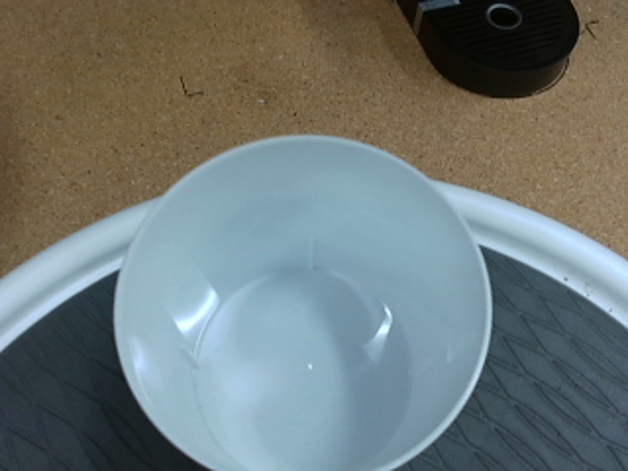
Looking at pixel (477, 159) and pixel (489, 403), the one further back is pixel (477, 159).
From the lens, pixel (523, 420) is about 7 inches away.
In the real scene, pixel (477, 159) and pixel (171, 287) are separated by 13 inches, point to point.
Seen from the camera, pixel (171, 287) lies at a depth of 6 inches.
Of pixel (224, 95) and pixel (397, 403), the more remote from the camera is pixel (224, 95).
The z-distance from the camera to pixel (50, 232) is 16 inches.
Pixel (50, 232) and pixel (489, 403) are 13 inches apart.
